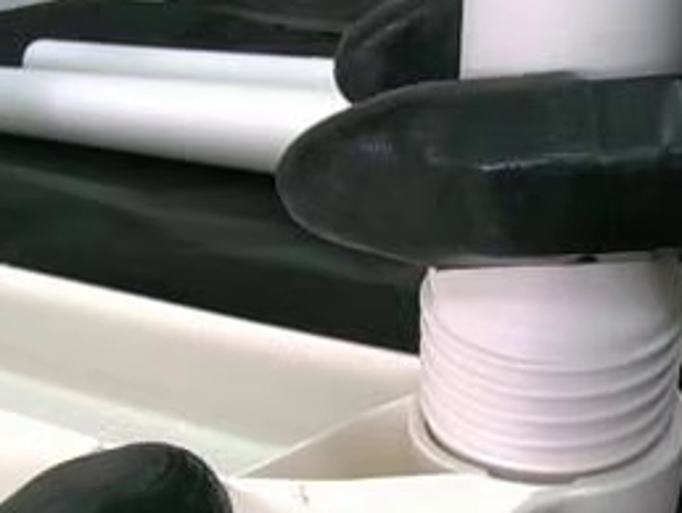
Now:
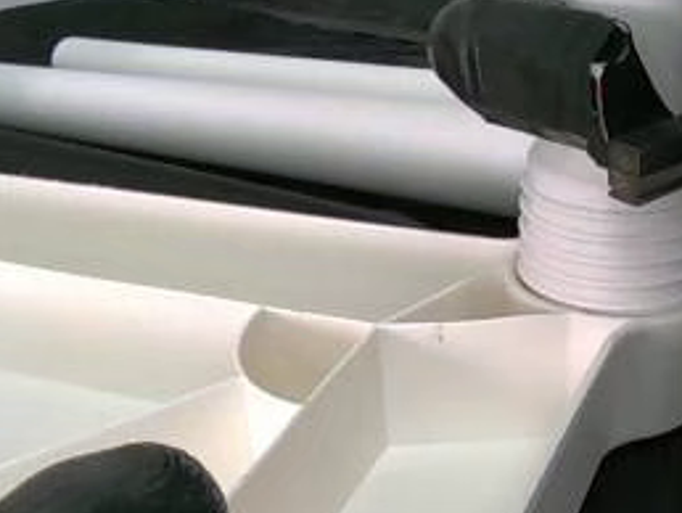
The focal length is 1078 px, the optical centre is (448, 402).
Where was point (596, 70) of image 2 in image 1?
moved
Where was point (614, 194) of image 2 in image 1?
moved
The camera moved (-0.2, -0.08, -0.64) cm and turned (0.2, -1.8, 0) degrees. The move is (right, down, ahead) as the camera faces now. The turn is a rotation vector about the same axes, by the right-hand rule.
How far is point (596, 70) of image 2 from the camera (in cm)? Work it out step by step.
Match in image 1: it moved, so can't triangulate
Estimated depth: about 21.1 cm
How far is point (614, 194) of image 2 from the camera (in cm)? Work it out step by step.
Match in image 1: it moved, so can't triangulate
Estimated depth: about 22.3 cm
